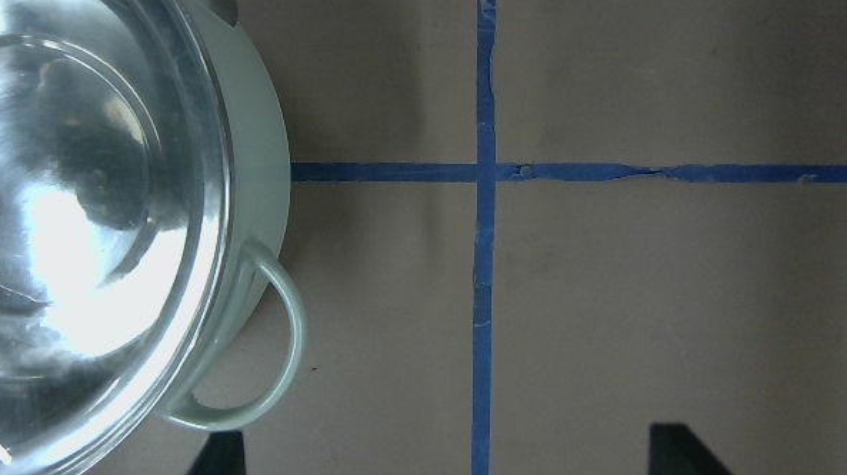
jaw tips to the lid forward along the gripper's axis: 16 cm
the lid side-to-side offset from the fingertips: 16 cm left
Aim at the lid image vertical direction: up
